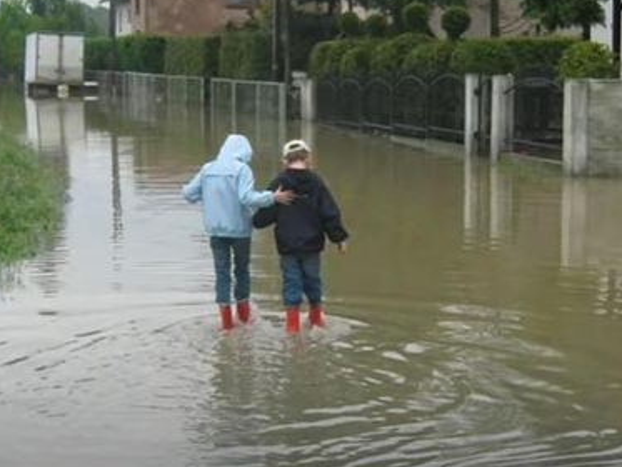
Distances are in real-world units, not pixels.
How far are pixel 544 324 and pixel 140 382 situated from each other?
305 centimetres

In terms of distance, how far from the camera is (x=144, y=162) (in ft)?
76.0

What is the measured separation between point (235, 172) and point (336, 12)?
34516 millimetres

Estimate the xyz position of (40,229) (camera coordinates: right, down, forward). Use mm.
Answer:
(-2860, -45, 14479)

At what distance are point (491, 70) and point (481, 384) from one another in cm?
1857

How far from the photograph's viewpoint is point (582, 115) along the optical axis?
1938cm

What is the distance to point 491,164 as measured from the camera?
72.3 feet

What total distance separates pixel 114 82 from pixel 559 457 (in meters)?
55.8

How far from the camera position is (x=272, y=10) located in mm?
41043

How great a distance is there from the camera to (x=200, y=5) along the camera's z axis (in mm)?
72901

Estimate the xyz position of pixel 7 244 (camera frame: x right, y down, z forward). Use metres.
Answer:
(-2.92, 0.10, 13.19)

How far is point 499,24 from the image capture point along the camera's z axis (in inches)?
1755

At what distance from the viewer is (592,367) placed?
816cm

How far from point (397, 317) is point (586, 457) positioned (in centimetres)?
342

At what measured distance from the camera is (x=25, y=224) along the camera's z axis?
1464 cm

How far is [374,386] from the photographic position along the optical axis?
7744 millimetres

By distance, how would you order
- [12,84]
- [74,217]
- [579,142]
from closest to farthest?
[74,217] → [579,142] → [12,84]

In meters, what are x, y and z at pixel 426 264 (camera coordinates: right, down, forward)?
(1.02, 0.27, 12.08)

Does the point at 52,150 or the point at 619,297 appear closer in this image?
the point at 619,297

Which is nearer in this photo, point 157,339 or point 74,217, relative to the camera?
point 157,339

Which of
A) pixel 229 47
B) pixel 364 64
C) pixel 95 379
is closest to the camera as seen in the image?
pixel 95 379

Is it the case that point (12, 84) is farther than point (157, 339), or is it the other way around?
point (12, 84)

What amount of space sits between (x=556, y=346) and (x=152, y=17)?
66189 mm
